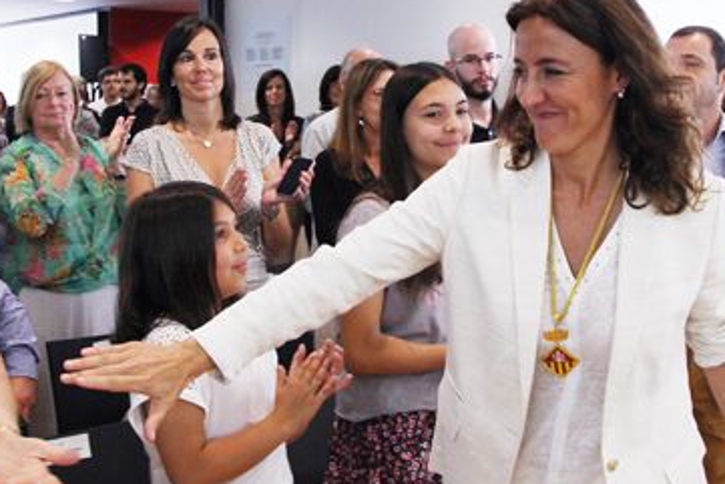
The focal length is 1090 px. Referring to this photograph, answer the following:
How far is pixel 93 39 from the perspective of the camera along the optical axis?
12510mm

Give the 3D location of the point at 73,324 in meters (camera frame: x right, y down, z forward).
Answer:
(-1.04, 0.29, 3.97)

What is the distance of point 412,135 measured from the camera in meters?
2.58

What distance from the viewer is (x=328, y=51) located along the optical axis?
25.7ft

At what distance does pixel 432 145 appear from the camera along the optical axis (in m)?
2.56

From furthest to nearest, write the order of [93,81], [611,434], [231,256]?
[93,81] → [231,256] → [611,434]

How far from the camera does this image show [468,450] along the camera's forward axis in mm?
1832

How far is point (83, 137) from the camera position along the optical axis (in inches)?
173

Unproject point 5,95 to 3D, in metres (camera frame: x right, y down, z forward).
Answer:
(-3.53, -1.46, 10.86)

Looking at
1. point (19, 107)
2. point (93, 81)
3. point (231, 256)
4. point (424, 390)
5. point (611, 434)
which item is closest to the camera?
point (611, 434)

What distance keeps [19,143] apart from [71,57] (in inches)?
389

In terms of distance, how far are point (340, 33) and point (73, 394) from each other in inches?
193

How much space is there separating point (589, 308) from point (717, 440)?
205 cm

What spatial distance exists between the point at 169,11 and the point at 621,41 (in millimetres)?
10988

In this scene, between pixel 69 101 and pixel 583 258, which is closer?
pixel 583 258

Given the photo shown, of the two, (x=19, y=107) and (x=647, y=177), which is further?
(x=19, y=107)

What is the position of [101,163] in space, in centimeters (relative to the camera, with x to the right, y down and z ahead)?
(-100, -30, 422)

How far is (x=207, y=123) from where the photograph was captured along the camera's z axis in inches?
154

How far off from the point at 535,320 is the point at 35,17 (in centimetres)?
1268

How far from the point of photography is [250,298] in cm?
175

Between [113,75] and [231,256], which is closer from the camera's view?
[231,256]

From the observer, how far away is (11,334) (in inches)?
103

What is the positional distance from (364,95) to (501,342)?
1.51 m
